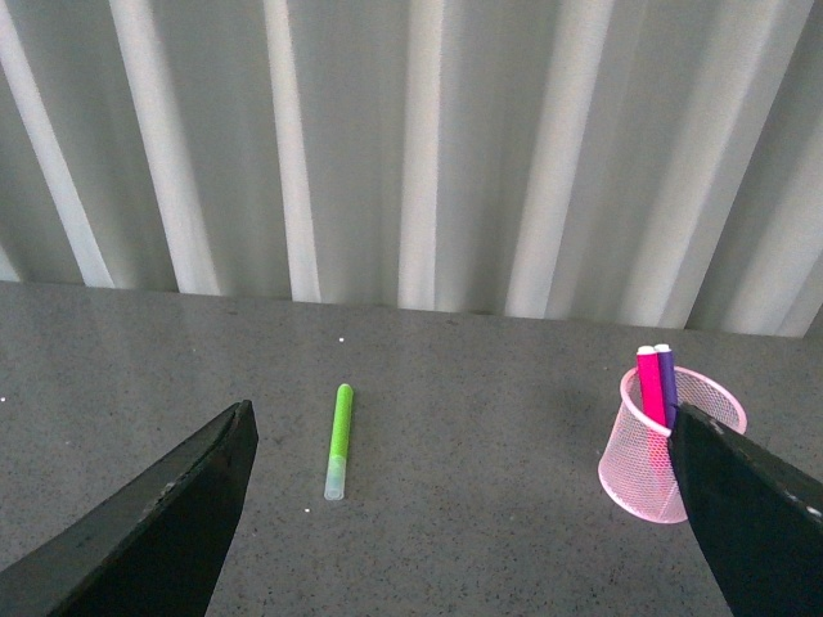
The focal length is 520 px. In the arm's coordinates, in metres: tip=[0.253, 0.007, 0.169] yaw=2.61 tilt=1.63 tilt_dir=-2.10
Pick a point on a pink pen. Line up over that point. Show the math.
Pink pen: at (651, 387)
Spot straight below the gripper: below the image
Error right in the image ≈ 0.176 m
Error up in the image ≈ 0.236 m
Image right, in the arm's axes = (cos(yaw), sin(yaw)) = (cos(2.61), sin(2.61)) = (-0.862, 0.507)
Image up, in the arm's axes = (-sin(yaw), cos(yaw)) = (-0.507, -0.862)
Move = error right × image right + error up × image up = 0.176 × (-0.862, 0.507) + 0.236 × (-0.507, -0.862) = (-0.271, -0.114) m
Target = tip + move = (0.253, 0.007) + (-0.271, -0.114) = (-0.018, -0.107) m
Distance to move = √((-0.271)² + (-0.114)²) = 0.294 m
Lined up before moving (within 0.02 m)? 0.294 ≥ 0.02, so no
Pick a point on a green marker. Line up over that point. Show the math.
Green marker: at (337, 440)
Spot straight below the gripper: below the image
Error right in the image ≈ -0.067 m
Error up in the image ≈ 0.281 m
Image right, in the arm's axes = (cos(yaw), sin(yaw)) = (cos(2.61), sin(2.61)) = (-0.862, 0.507)
Image up, in the arm's axes = (-sin(yaw), cos(yaw)) = (-0.507, -0.862)
Move = error right × image right + error up × image up = -0.067 × (-0.862, 0.507) + 0.281 × (-0.507, -0.862) = (-0.085, -0.276) m
Target = tip + move = (0.253, 0.007) + (-0.085, -0.276) = (0.168, -0.269) m
Distance to move = √((-0.085)² + (-0.276)²) = 0.289 m
Lined up before moving (within 0.02 m)? 0.289 ≥ 0.02, so no
